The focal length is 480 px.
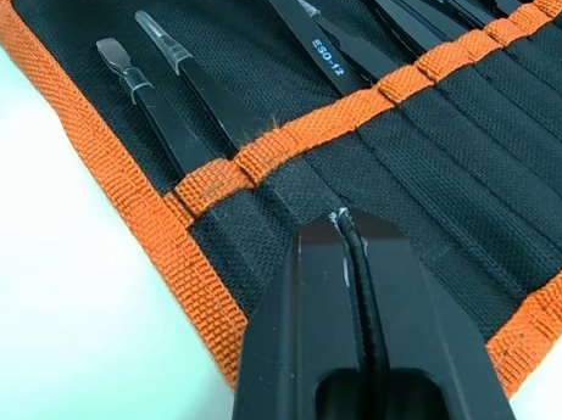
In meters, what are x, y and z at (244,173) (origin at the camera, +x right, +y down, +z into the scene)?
(-0.009, -0.009, 0.114)

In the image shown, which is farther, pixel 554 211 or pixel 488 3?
pixel 488 3

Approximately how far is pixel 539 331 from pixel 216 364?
68 mm

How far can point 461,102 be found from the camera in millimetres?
133

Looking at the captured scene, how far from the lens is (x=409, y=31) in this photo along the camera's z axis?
0.147 m

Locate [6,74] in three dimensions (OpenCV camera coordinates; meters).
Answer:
(-0.074, -0.036, 0.128)

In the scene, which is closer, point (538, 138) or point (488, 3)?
point (538, 138)

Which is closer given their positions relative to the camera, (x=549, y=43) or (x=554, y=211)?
(x=554, y=211)

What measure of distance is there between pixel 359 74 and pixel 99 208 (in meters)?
0.080

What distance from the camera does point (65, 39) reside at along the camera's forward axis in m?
0.136

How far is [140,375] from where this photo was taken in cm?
9.5

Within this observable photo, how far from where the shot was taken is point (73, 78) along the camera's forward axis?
12.8cm

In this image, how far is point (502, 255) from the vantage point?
0.108m

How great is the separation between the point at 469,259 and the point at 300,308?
0.191 ft

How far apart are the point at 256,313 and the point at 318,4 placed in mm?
118

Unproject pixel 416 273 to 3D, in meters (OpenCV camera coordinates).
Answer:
(0.020, 0.009, 0.071)

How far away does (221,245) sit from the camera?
0.347ft

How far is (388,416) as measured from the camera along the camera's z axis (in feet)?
0.202

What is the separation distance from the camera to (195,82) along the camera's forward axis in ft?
0.421

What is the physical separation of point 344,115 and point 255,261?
0.049m

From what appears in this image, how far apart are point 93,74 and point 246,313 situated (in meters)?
0.079
